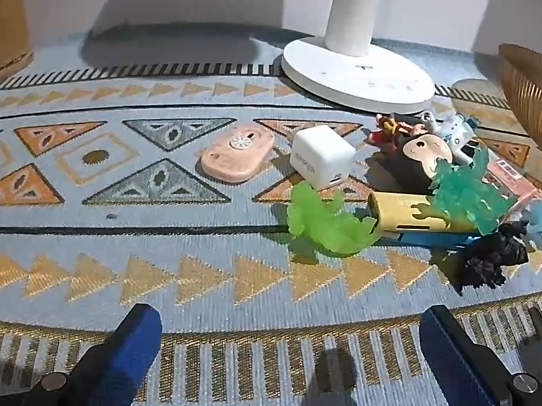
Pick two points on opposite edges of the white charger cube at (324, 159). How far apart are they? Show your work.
Real size ≈ 4.1 cm
Endpoints: (295, 134), (347, 179)
Size in the image = √((347 - 295)² + (179 - 134)²) = 69 px
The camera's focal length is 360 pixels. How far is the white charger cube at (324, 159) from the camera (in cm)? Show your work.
Distance = focal length · real size / size in the image = 360 · 4.1 / 69 = 21.4 cm
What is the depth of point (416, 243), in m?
0.19
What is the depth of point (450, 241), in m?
0.19
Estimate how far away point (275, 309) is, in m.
0.15
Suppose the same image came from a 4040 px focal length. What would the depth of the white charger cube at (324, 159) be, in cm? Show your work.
Distance = focal length · real size / size in the image = 4040 · 4.1 / 69 = 240.1 cm
